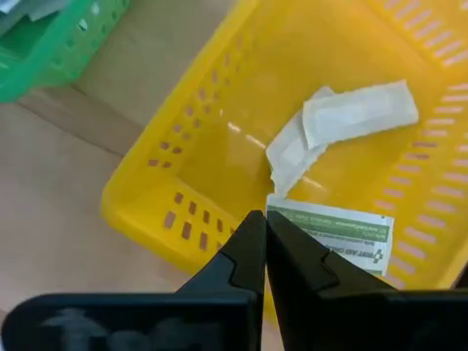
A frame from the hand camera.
Left/right direction to push the thin white packet at [345, 116] to the yellow bin at [430, 174]: right.
The thin white packet at [345, 116] is the target; the vertical direction the yellow bin at [430, 174] needs to travel in the image is up.
